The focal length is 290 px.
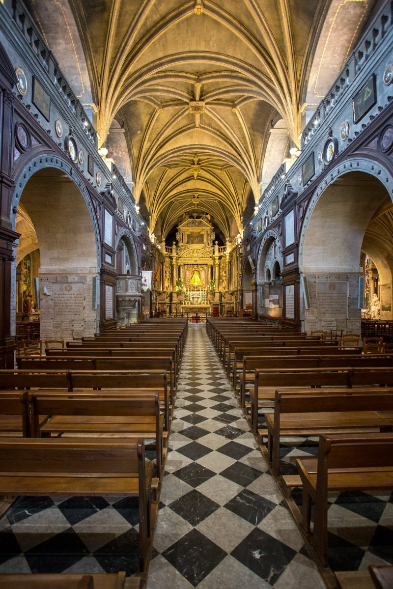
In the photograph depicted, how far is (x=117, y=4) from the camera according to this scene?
9.09m

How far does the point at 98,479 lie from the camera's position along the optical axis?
2.08 metres

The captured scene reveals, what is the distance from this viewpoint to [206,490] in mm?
2785

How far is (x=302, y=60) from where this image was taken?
10328 mm

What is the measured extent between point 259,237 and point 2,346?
1494cm

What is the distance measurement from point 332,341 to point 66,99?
9346 mm

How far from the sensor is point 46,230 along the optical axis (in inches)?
389

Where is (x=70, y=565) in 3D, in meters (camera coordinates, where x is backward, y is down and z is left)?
(-1.96, 1.80, 0.84)

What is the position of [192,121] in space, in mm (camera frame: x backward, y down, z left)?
(-17031, -9985, 213)

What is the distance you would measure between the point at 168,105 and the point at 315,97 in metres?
7.83

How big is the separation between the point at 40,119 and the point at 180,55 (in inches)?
309

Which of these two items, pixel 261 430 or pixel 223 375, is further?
pixel 223 375

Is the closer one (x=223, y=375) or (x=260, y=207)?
(x=223, y=375)

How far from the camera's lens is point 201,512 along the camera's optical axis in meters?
2.50

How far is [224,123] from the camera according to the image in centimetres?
1630

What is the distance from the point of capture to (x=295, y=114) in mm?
10930

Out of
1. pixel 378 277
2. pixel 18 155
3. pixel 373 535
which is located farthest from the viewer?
pixel 378 277

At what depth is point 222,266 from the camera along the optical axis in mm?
32188

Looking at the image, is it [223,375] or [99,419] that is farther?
[223,375]

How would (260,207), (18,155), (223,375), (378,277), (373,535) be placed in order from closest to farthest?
1. (373,535)
2. (18,155)
3. (223,375)
4. (260,207)
5. (378,277)

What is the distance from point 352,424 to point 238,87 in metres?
14.9

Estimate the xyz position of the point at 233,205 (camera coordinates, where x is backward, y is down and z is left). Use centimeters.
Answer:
(-2500, -754, -314)

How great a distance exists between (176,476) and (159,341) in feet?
13.6
